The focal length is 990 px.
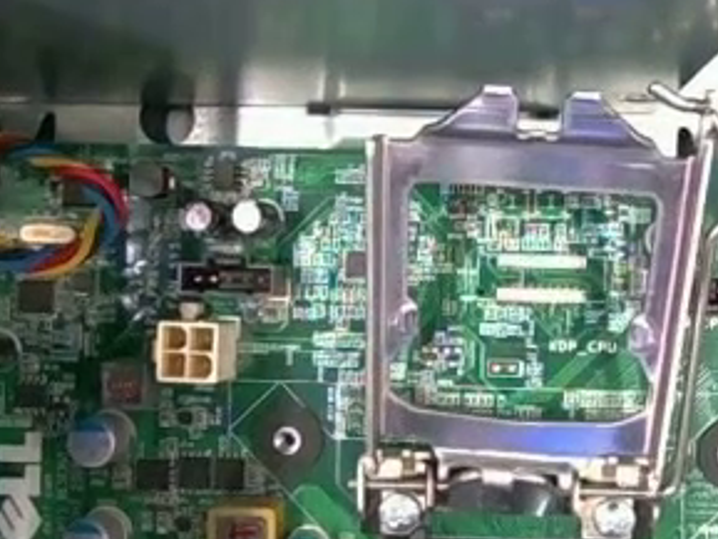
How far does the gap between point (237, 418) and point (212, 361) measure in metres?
0.013

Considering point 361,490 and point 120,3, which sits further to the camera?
point 361,490

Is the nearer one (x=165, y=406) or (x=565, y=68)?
(x=565, y=68)

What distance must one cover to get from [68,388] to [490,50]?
9.4 cm

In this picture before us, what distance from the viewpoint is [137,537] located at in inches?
6.74

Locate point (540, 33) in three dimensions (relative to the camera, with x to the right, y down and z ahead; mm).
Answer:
(23, -29, 121)

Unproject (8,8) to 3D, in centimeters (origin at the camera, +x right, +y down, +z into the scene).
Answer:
(-4.1, -3.1, 12.2)

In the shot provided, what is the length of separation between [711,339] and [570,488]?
35 millimetres

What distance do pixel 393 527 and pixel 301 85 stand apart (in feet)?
0.243

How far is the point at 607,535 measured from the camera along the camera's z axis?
0.526ft

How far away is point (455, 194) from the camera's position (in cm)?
16.6

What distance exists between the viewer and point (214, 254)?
17.0 centimetres

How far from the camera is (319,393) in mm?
168

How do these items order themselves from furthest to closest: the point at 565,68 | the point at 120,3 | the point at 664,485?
the point at 664,485
the point at 565,68
the point at 120,3

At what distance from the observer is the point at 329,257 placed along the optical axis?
0.169 metres

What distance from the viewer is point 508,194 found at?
165mm

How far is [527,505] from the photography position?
0.160 m
